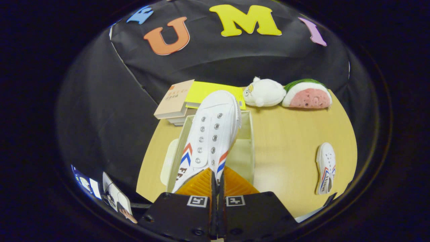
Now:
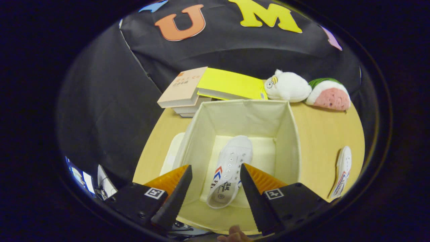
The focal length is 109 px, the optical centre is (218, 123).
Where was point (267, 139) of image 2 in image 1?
[243, 140]
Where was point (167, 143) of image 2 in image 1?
[165, 148]
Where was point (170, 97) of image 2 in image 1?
[164, 110]
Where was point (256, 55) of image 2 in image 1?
[237, 64]
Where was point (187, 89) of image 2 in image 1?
[177, 103]
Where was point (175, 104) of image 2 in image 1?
[168, 115]
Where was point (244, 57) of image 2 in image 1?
[226, 67]
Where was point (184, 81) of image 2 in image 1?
[175, 95]
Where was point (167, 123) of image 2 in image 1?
[163, 131]
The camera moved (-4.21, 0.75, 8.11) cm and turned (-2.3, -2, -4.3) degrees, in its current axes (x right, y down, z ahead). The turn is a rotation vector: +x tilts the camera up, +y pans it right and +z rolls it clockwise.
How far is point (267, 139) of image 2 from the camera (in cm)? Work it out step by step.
Match in image 1: (243, 140)
Lens distortion: too large to triangulate
Depth ~ 30.1 cm
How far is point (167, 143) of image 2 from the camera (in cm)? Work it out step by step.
Match in image 1: (165, 148)
Lens distortion: too large to triangulate
Depth ~ 38.6 cm
